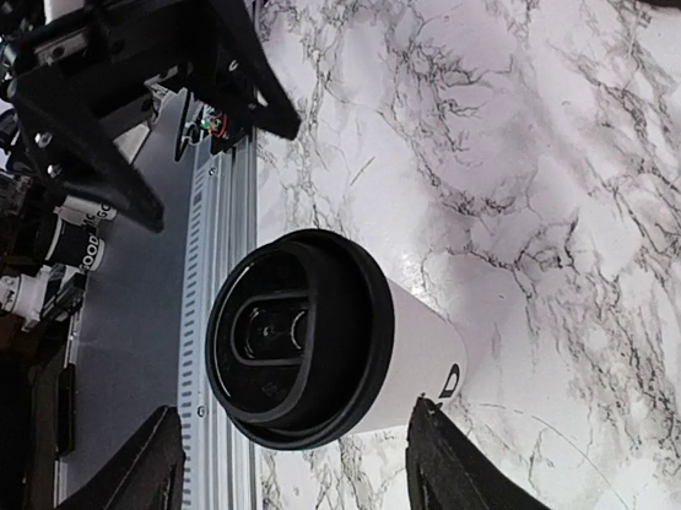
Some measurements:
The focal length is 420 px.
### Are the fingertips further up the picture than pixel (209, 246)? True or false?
false

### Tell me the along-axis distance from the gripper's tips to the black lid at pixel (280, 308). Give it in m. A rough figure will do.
0.06

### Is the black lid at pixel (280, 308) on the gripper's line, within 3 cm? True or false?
true

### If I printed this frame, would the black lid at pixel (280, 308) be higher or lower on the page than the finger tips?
higher

